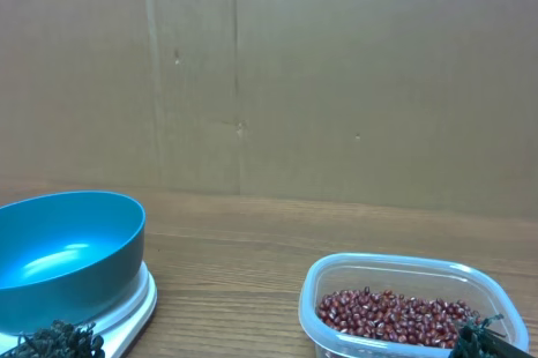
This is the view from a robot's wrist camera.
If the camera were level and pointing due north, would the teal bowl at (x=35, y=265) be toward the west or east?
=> west
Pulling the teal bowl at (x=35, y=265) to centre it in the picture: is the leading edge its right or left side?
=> right
